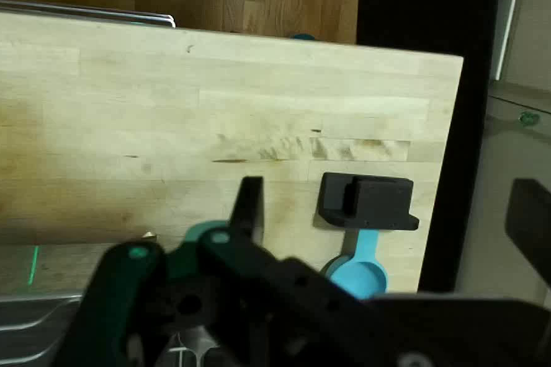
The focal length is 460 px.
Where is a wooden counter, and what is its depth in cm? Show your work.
Location: (115, 124)
Edges: (158, 237), (180, 29)
Span in pixels = √((180 − 158)² + (237 − 29)²) = 209 px
True span ≈ 19.8 cm
Depth = focal length × true span / span in pixels = 460 × 19.8 / 209 = 43.6 cm
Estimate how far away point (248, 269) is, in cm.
10.0
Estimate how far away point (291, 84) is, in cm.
42.8
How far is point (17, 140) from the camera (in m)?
0.383
